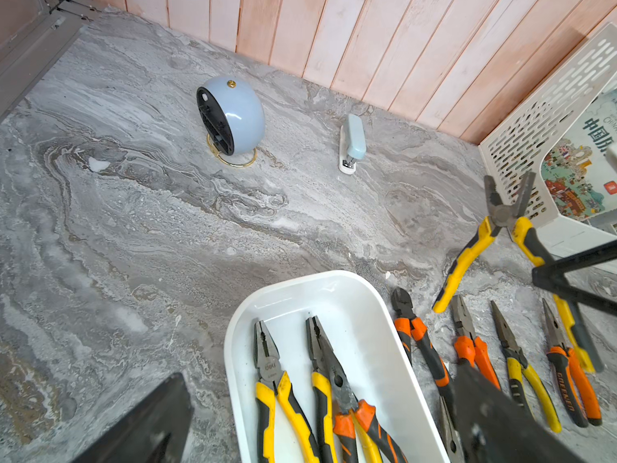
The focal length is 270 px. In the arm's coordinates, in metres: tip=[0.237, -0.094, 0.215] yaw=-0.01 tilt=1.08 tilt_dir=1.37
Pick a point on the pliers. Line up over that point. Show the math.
Pliers: at (273, 386)
Spot straight below the gripper: (247, 402)
Gap right in the image ≈ 0.020 m
Gap up in the image ≈ 0.012 m
Image right, in the arm's axes = (cos(yaw), sin(yaw)) = (cos(-0.01), sin(-0.01)) = (1.000, -0.010)
Image up, in the arm's axes = (-sin(yaw), cos(yaw)) = (0.010, 1.000)
Move = gap right × image right + gap up × image up = 0.020 × (1.000, -0.010) + 0.012 × (0.010, 1.000) = (0.020, 0.012) m
New position = tip + move = (0.237, -0.094) + (0.020, 0.012) = (0.257, -0.082) m
Distance to move = √(0.020² + 0.012²) = 0.023 m
Already lined up (within 0.02 m)? 0.023 ≥ 0.02, so no
